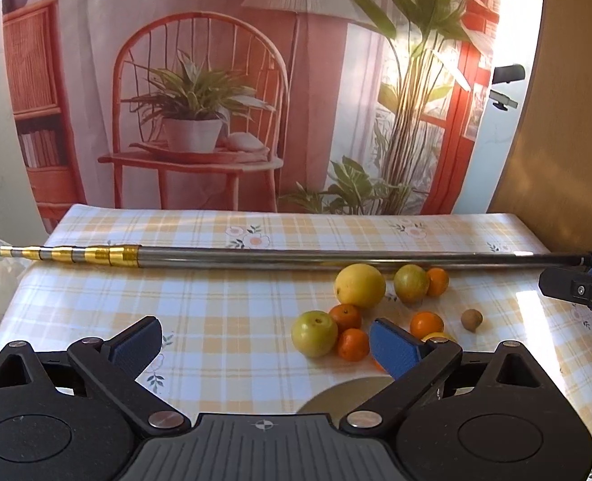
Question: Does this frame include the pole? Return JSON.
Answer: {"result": true}

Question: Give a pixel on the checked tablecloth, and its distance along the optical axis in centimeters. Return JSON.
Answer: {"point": [225, 296], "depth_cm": 38.5}

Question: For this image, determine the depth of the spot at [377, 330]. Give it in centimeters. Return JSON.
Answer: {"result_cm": 13.4}

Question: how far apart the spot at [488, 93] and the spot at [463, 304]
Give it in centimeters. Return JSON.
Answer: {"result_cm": 60.0}

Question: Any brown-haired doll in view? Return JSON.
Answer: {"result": false}

